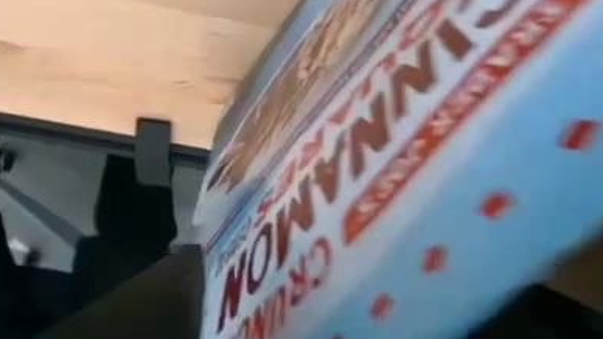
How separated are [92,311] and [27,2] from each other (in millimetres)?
316

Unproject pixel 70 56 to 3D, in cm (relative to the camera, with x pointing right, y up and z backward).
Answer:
(-15.9, 7.8, -34.1)

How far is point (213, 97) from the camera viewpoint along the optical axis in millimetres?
362

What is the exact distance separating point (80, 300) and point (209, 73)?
0.636 m

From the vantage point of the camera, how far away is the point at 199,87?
0.357 m

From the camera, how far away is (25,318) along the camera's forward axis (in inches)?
29.99

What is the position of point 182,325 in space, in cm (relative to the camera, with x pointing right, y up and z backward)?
(-2.1, -2.7, -8.6)

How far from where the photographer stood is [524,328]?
7.7 cm

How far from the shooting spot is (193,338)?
0.305ft

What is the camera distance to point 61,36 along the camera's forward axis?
1.091 ft

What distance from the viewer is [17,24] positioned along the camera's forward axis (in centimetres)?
32.7

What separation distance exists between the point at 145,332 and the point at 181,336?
17 mm

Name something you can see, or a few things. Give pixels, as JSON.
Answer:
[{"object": "cereal box", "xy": [437, 157]}]

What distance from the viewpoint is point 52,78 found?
1.153ft

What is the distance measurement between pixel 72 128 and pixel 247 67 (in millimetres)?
144
